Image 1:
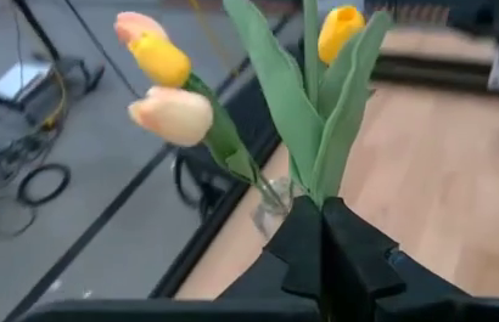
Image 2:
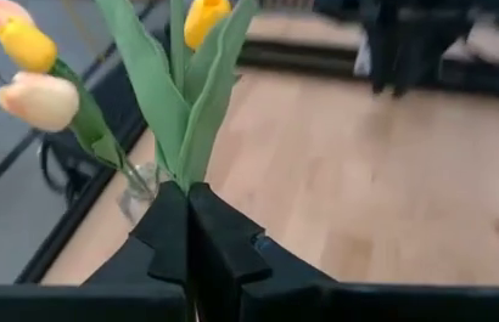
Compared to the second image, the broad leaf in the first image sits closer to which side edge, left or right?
Right.
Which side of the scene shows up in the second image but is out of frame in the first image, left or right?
Right.
